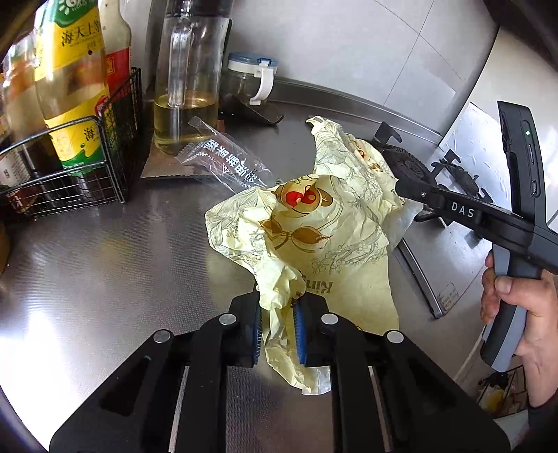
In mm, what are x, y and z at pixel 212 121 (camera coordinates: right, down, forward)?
(-76, -119, 221)

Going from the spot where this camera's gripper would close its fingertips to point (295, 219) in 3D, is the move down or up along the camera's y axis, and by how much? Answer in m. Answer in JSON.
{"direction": "up", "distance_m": 0.037}

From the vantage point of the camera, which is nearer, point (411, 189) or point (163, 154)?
point (411, 189)

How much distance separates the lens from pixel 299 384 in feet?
0.279

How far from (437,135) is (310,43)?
2.344ft

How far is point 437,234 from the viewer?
0.260m

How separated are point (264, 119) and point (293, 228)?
268 mm

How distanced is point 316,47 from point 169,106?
0.365 metres

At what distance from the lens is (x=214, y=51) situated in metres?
0.150

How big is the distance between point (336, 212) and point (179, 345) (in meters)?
0.110

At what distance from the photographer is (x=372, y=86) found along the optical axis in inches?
18.02

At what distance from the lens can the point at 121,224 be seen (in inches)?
6.19

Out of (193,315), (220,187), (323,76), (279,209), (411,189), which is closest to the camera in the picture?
(279,209)

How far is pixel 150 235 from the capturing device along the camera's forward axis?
16.0 centimetres

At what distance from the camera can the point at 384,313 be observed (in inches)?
3.92

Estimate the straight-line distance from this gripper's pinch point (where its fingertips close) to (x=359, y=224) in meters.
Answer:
0.063

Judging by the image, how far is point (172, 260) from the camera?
15.4cm

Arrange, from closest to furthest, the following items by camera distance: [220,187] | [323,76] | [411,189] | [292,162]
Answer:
1. [411,189]
2. [220,187]
3. [292,162]
4. [323,76]

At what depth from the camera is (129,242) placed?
15.0 cm

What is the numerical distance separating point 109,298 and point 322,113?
0.504 m

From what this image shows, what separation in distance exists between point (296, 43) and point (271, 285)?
466 millimetres

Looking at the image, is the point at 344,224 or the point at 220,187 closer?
the point at 344,224

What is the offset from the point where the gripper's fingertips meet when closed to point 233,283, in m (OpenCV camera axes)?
(-0.035, 0.011, 0.027)

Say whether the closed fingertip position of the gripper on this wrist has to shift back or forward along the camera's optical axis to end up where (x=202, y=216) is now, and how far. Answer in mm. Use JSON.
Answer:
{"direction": "forward", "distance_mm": 57}

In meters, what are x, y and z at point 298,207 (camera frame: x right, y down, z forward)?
(0.011, -0.009, 0.115)

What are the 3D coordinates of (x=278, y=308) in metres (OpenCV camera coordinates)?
(0.000, 0.038, 0.090)
